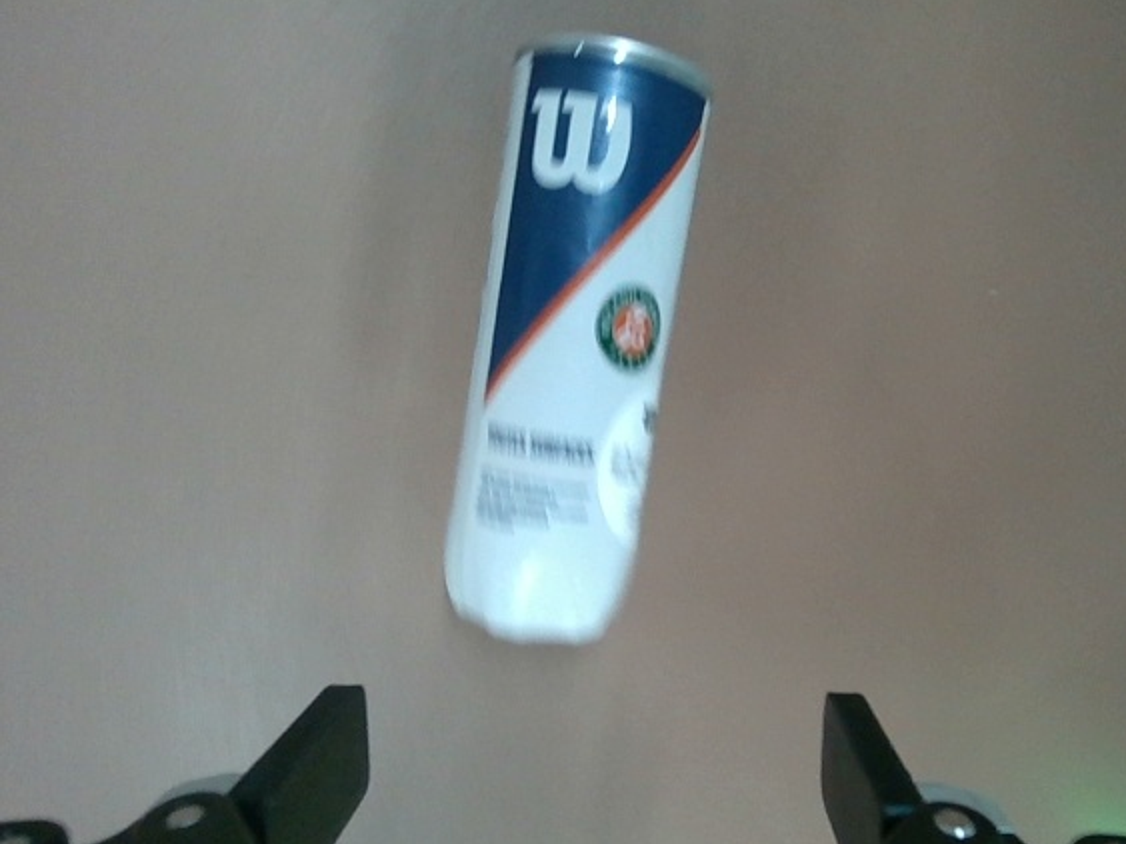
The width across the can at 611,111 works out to 0.068 metres.
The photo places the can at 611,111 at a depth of 0.260 metres.
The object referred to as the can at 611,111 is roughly 0.215 metres long.
